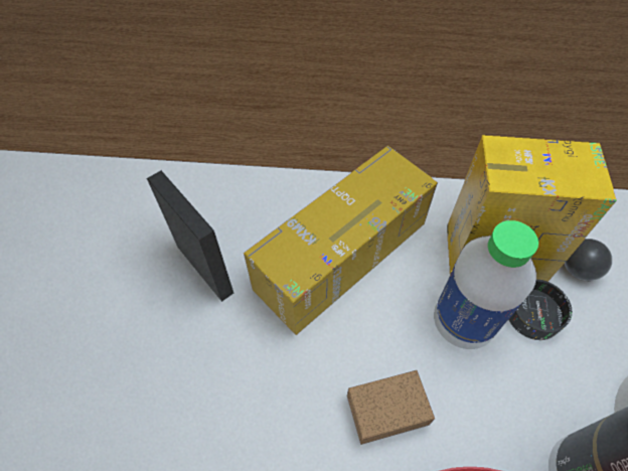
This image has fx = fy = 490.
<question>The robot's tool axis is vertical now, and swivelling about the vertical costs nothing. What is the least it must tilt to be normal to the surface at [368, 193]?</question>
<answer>About 0°</answer>
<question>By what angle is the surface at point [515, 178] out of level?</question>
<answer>About 0°</answer>
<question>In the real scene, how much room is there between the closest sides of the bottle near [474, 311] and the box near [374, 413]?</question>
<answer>About 4.8cm</answer>
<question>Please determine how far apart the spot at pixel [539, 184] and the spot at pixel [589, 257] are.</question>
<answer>About 12.3cm</answer>
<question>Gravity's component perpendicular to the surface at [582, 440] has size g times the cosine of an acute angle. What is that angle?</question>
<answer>About 90°</answer>
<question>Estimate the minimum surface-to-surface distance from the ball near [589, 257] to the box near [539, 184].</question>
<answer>About 1.3cm</answer>
